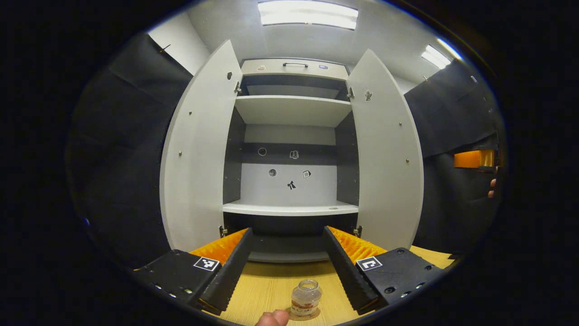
the point at <367, 182> range from camera (centimetres):
39.4
the point at <190, 181> depth value (centimetres):
23.2
camera range to the point at <271, 150> (centimetres):
68.2
measured depth of the point at <170, 141> (centimetres):
16.8
depth at the point at <195, 257> (centimetres):
6.4
viewer distance to the point at <335, 266> (centimetres):
9.0
lens-to-point at <201, 245> distance (centimetres):
23.1
